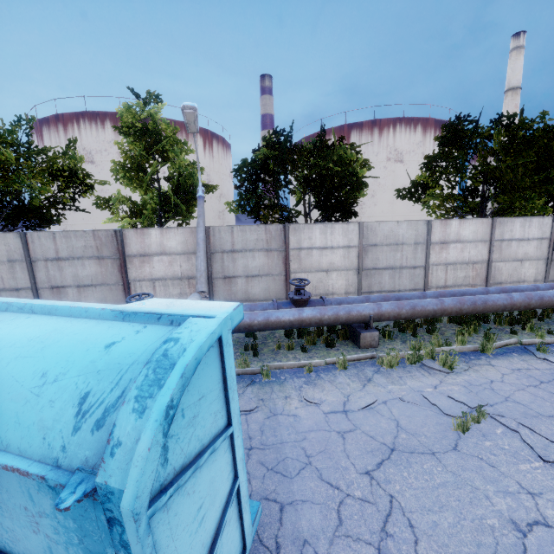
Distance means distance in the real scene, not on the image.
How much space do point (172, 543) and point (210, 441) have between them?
25.3 inches

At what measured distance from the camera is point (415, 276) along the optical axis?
11391mm

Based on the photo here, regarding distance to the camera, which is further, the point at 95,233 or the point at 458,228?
the point at 458,228

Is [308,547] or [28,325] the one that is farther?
[308,547]

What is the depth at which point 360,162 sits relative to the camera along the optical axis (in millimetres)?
13648

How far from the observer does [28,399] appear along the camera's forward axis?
2199mm

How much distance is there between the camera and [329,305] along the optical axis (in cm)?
816

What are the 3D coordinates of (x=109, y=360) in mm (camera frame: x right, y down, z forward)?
(-1389, 693, 2297)

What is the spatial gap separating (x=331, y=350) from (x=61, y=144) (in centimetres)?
8263

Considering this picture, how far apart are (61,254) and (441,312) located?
12.4 metres

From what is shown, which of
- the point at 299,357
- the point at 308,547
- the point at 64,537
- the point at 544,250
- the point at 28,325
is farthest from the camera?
the point at 544,250

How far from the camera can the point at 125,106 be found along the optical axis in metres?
13.9

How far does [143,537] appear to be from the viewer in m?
1.57

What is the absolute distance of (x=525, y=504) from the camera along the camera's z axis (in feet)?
11.7

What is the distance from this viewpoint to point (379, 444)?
15.1 ft

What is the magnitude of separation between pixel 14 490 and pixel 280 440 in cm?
354

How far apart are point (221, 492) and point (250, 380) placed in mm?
4059

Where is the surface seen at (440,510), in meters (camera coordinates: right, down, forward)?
(2.07, 2.97, 3.52)

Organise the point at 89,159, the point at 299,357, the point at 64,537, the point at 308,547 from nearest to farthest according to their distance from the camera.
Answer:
the point at 64,537, the point at 308,547, the point at 299,357, the point at 89,159

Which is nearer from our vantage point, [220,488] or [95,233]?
[220,488]

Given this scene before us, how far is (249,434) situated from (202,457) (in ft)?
10.2

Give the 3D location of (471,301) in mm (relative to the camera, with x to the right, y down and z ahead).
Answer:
(5969, 758, 8508)

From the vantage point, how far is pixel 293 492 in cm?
383
